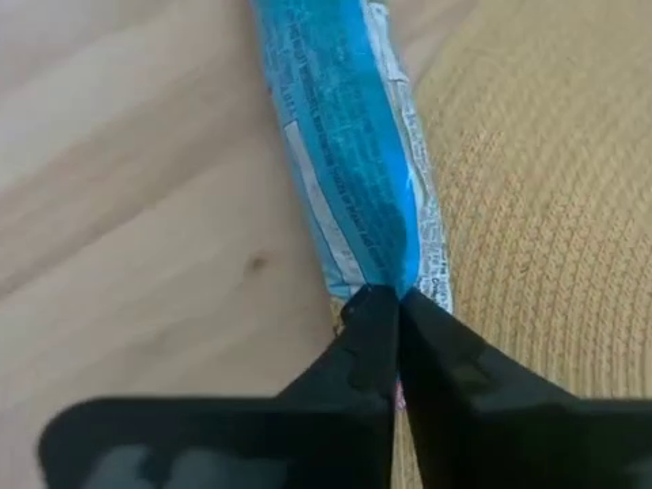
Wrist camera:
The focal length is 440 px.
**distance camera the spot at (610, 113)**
Around 13.0 cm.

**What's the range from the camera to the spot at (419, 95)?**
Around 12.7 cm.

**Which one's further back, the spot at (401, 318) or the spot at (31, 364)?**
The spot at (31, 364).

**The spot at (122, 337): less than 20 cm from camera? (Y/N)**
Y.

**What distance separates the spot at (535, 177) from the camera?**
Around 12.7 cm.

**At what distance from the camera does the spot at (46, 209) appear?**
Around 11.8 cm.

